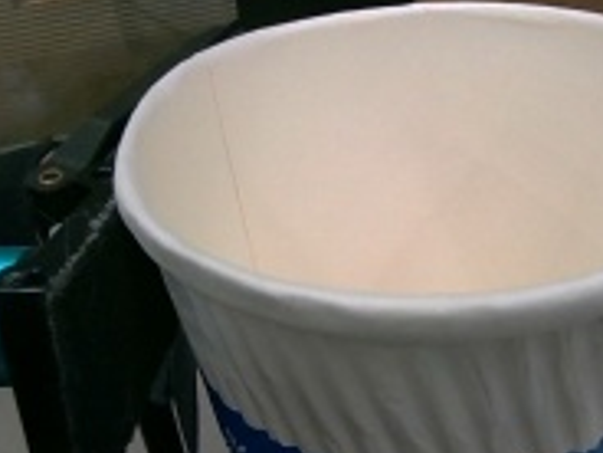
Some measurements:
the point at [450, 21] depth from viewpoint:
0.118 m.
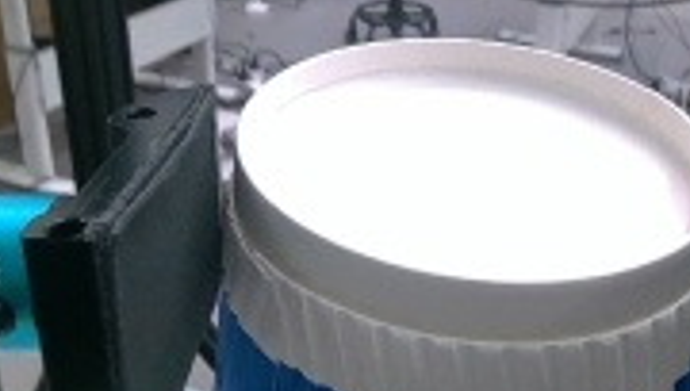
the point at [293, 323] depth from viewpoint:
0.088 m.
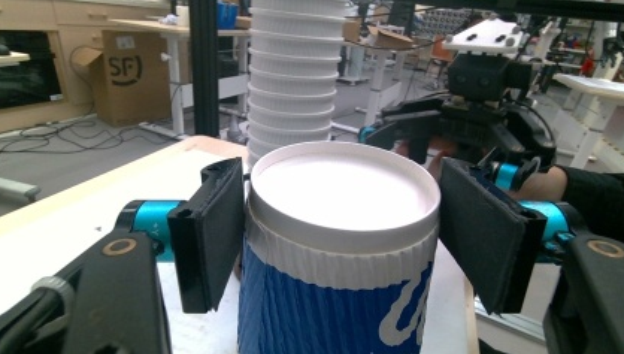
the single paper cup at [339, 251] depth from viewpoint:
0.080 m.
